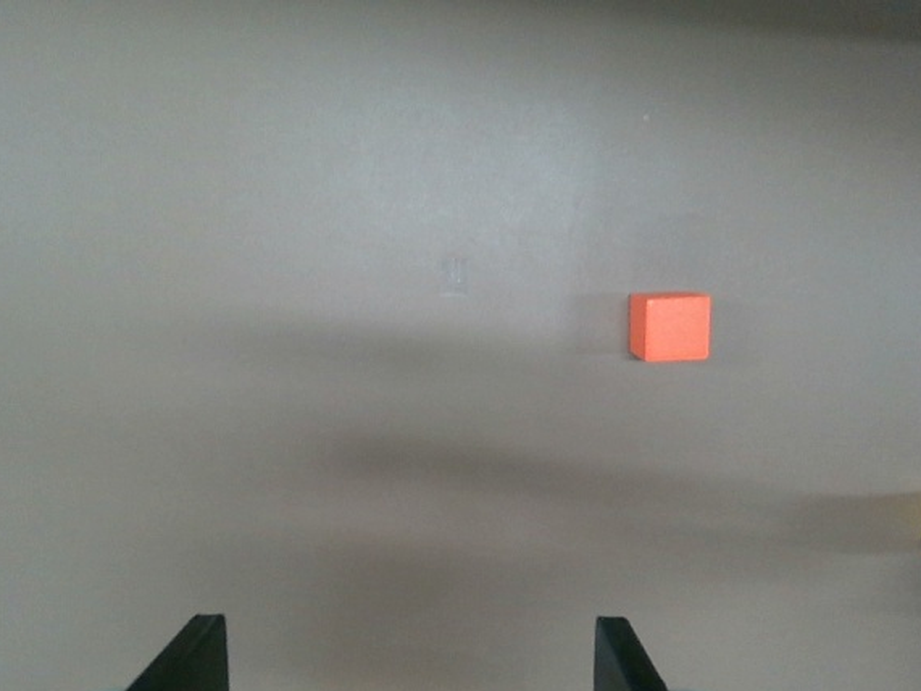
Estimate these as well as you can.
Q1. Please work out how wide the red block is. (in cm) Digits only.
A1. 6

